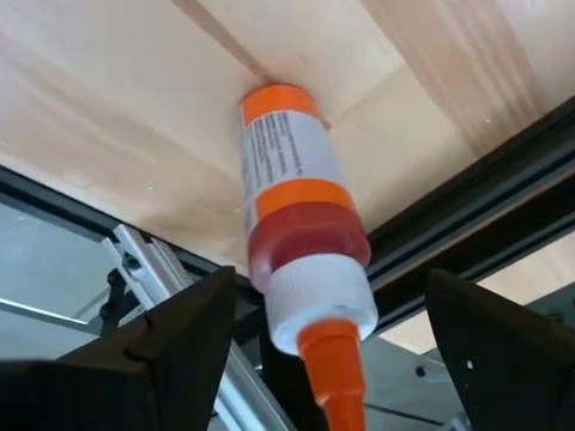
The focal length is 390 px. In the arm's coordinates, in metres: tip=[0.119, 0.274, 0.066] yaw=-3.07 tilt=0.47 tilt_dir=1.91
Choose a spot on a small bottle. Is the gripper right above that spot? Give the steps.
Small bottle: at (308, 241)
Where the gripper would land: (334, 283)
Error right in the picture ≈ -0.007 m
Error up in the picture ≈ 0.014 m
Picture right, in the arm's axes = (cos(yaw), sin(yaw)) = (cos(-3.07), sin(-3.07)) = (-0.997, -0.072)
Picture up, in the arm's axes = (-sin(yaw), cos(yaw)) = (0.072, -0.997)
Move = error right * picture right + error up * picture up = -0.007 * (-0.997, -0.072) + 0.014 * (0.072, -0.997) = (0.008, -0.013) m
Goal = tip + move = (0.119, 0.274) + (0.008, -0.013) = (0.127, 0.261) m
Length of the move = sqrt(0.008^2 + (-0.013)^2) = 0.015 m
Lined up (within 0.02 m)? 0.015 < 0.02, so yes
